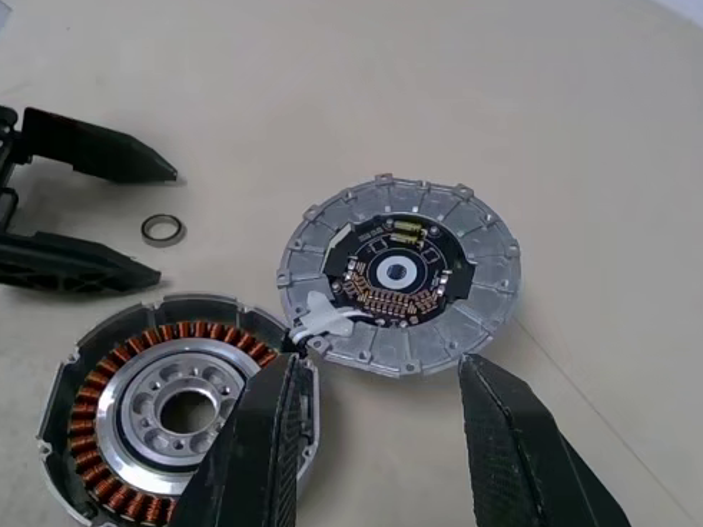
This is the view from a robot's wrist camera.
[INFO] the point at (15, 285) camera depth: 22.5 cm.
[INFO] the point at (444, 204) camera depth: 23.6 cm.
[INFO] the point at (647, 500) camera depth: 20.3 cm.
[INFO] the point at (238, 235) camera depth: 27.7 cm.
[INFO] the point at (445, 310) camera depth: 21.1 cm.
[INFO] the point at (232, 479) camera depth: 6.8 cm.
